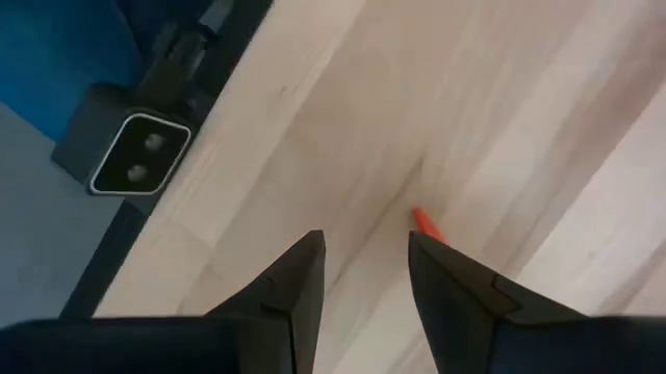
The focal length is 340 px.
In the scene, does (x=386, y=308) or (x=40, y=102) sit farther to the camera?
(x=40, y=102)

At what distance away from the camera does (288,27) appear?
17.9cm

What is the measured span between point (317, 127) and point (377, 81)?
0.126 ft

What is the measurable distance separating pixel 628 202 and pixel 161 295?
24.7 cm

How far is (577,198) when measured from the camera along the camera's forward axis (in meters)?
0.16

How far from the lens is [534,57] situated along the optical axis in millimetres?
160

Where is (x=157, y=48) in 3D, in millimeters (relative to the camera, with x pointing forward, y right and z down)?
(162, -86, -68)

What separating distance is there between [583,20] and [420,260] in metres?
0.15

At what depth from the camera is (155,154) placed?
0.17 m

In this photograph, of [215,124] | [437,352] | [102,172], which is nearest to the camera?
[437,352]

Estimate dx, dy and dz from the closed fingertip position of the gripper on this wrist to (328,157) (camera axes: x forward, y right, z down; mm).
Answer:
(69, -14, -35)

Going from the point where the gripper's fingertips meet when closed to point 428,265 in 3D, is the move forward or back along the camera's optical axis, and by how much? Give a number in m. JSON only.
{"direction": "back", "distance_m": 0.023}

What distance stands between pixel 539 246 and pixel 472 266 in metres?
0.10

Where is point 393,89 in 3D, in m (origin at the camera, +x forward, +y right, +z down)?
(0.171, 0.030, -0.050)

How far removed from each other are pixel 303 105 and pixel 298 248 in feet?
0.35

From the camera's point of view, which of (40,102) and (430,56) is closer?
(430,56)

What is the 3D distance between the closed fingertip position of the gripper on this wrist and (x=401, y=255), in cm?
7.0

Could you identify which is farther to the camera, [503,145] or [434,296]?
[503,145]

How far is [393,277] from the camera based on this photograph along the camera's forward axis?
0.17 m

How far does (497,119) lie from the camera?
0.16 meters

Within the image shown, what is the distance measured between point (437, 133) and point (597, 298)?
10.9cm

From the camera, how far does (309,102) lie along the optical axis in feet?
0.59

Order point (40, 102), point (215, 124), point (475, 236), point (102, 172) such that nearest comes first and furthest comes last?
point (102, 172)
point (475, 236)
point (215, 124)
point (40, 102)

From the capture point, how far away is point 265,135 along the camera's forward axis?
183 mm

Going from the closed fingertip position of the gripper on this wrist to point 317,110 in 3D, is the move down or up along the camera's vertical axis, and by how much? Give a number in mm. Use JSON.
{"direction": "up", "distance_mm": 60}

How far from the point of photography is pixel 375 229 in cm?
17.5

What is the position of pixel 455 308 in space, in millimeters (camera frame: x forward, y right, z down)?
(71, 25, 25)
